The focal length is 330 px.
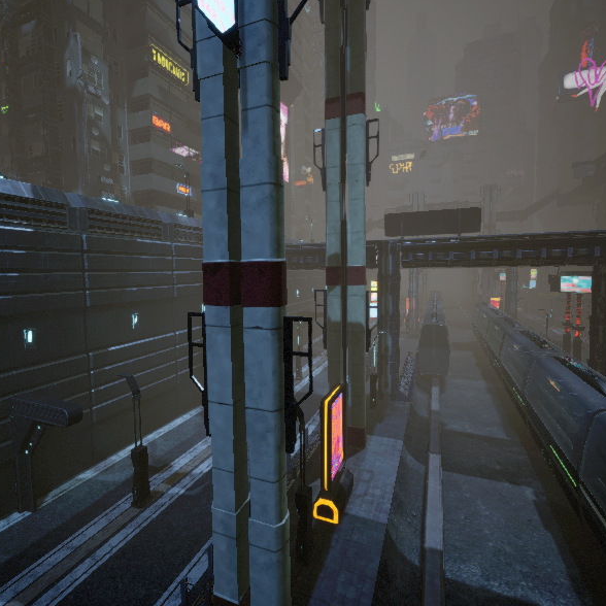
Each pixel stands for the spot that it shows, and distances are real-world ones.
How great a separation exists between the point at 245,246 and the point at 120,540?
41.2 feet

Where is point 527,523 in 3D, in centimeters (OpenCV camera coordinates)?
(975, 954, 1462)

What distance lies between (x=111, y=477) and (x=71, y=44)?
32311 millimetres

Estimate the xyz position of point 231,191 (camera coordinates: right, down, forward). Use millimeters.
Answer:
(-1787, -2801, 8141)

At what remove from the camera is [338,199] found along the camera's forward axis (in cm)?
1779

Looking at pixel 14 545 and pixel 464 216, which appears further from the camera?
pixel 464 216

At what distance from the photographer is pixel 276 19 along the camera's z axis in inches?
290

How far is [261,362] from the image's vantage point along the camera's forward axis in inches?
317

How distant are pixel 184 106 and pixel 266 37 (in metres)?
34.6

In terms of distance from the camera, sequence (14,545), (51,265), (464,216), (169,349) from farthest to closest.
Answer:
1. (464,216)
2. (169,349)
3. (51,265)
4. (14,545)

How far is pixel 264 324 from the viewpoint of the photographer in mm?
7917

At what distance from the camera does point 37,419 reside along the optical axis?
517 inches

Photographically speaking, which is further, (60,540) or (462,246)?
(462,246)

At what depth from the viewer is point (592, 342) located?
22326 mm

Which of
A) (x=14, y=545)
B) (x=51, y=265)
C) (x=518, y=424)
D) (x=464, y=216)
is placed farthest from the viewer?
(x=464, y=216)

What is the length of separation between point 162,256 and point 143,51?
2393cm

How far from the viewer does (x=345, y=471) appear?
1507 cm

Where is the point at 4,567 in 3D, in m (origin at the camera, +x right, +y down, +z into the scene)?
(-10.20, 9.01, 11.64)

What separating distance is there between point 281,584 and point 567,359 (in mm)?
17526

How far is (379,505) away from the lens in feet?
46.9

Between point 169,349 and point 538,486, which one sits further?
point 169,349

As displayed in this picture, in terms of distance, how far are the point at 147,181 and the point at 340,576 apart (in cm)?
3391

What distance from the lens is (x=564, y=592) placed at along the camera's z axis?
11560 mm
